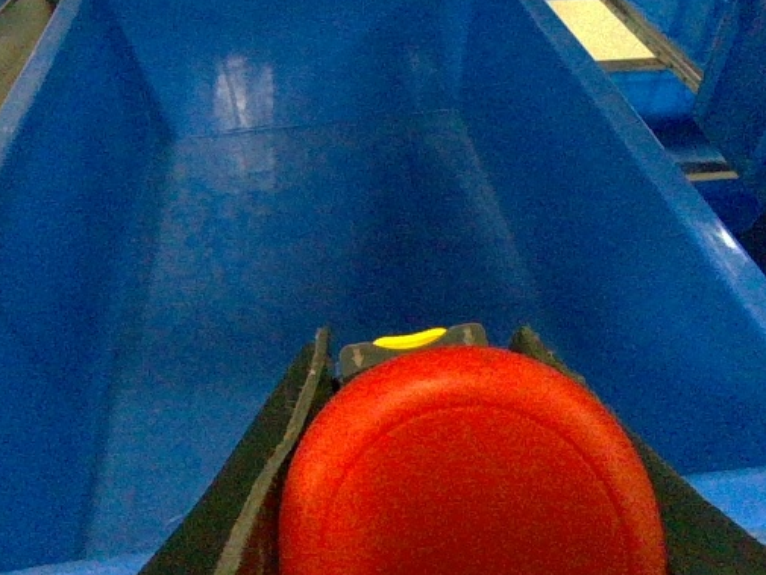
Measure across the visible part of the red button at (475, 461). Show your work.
True size ~ 3.6 cm
Opposite edges: (291, 461), (640, 461)
Size in pixels = 640 - 291 = 349 px
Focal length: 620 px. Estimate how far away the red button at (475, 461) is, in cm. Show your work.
Depth = focal length * true size / size in pixels = 620 * 3.6 / 349 = 6.4 cm
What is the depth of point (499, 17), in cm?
48.8
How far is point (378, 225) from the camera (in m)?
0.525
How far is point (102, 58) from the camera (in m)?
0.492
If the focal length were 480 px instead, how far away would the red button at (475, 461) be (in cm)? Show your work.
Depth = focal length * true size / size in pixels = 480 * 3.6 / 349 = 5.0 cm
